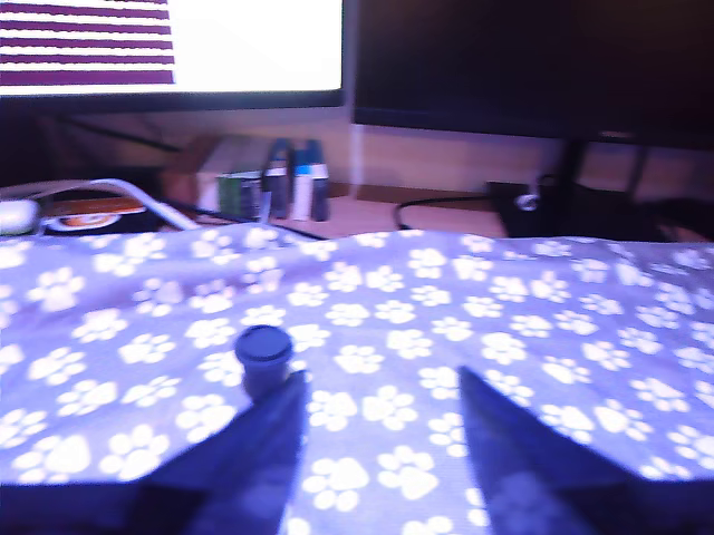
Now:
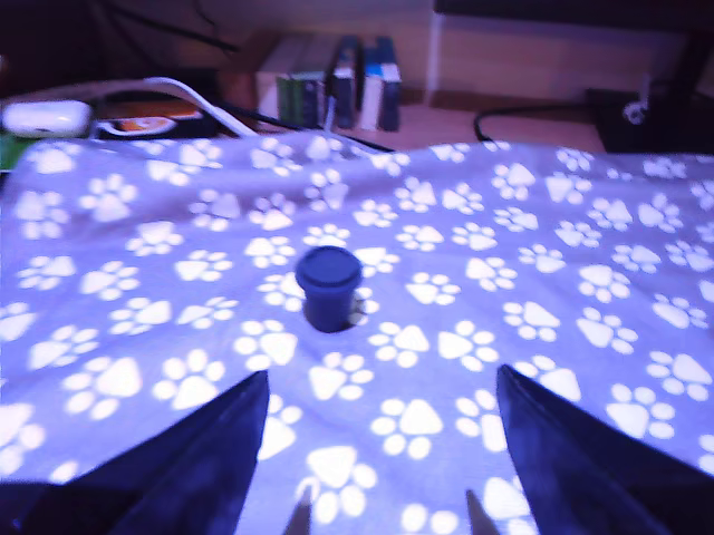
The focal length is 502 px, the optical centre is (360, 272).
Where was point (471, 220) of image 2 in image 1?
[392, 297]
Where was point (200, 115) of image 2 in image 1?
[144, 210]
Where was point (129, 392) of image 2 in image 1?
[78, 468]
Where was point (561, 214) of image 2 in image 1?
[468, 290]
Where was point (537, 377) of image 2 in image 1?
[448, 432]
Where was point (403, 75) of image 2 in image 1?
[330, 172]
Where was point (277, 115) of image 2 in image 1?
[216, 208]
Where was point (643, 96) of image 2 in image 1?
[532, 188]
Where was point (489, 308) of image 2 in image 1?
[407, 374]
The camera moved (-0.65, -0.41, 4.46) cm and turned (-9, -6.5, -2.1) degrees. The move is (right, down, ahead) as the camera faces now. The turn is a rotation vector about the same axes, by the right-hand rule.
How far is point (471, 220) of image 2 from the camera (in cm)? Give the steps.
Match in image 1: (392, 297)
Lens distortion: small
With the camera's turn undone = (392, 297) rotated by (9, 6.5, 2.1) degrees = (451, 220)
Disparity in x = 451 - 471 = -20 px
Pixels from centre = 451 - 360 = 91 px
Depth = (focal length · move right - pixels from centre · move ahead) / disparity = (502 · (-0.65) - 91 · 4.46) / (-20) = (-326.3 - 405.86) / (-20) = -732.16 / (-20) = 36.6 cm
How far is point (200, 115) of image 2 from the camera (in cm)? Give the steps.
Match in image 1: (144, 210)
Lens distortion: small
With the camera's turn undone = (144, 210) rotated by (9, 6.5, 2.1) degrees = (207, 125)
Disparity in y = 125 - 115 = 10 px
Pixels from centre = 125 - 272 = -147 px
Depth = (focal length · move down - pixels from centre · move ahead) / disparity = (502 · (-0.41) - (-147) · 4.46) / 10 = (-205.82 - (-655.62)) / 10 = 449.8 / 10 = 45.0 cm
